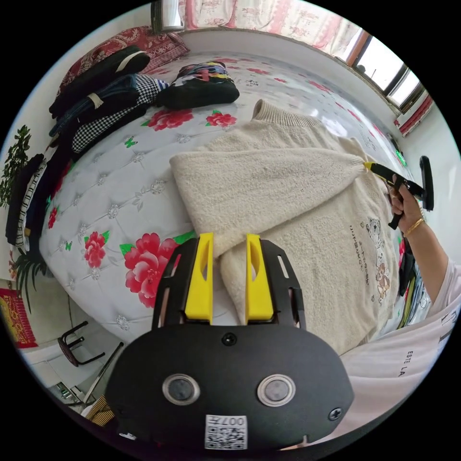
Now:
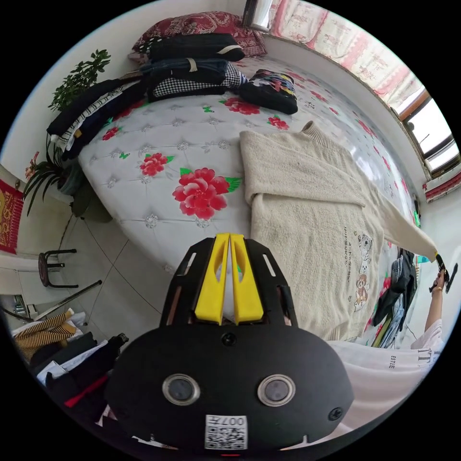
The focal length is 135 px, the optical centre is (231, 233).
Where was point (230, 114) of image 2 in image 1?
[156, 135]
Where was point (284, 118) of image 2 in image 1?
[226, 109]
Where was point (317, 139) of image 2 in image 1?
[276, 120]
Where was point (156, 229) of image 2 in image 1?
[131, 330]
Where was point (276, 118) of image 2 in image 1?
[217, 114]
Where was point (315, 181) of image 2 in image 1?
[297, 183]
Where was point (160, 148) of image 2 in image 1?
[94, 224]
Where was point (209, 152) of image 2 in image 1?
[143, 207]
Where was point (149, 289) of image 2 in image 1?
hidden
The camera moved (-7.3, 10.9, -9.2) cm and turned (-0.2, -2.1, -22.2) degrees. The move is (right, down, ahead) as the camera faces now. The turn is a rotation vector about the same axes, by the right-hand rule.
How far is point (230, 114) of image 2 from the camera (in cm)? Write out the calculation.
In image 1: (156, 135)
Lens distortion: too large to triangulate
Depth by eye ≈ 36.8 cm
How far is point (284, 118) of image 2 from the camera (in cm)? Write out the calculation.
In image 1: (226, 109)
Lens distortion: too large to triangulate
Depth by eye ≈ 39.8 cm
